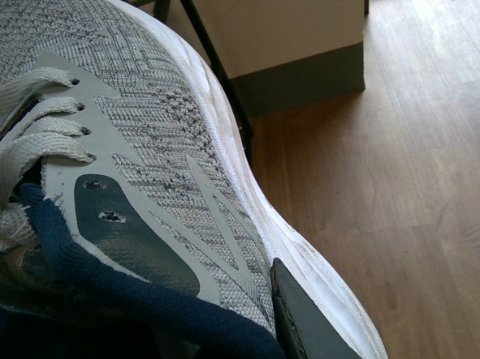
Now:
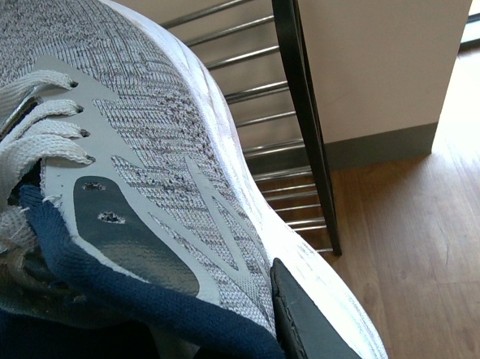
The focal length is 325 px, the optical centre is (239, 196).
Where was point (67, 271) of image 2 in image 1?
on the gripper
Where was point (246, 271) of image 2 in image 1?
moved
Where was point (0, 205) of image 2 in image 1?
moved
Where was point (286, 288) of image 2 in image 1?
on the gripper
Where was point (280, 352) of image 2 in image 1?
on the gripper
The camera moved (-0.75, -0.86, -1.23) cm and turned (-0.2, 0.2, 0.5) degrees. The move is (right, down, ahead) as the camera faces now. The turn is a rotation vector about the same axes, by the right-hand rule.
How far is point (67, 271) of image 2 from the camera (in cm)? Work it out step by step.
Match in image 1: it moves with the camera, so can't triangulate
Depth by eye: about 5.8 cm
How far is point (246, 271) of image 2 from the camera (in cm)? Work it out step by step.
Match in image 1: it moved, so can't triangulate
Depth by eye: about 7.5 cm
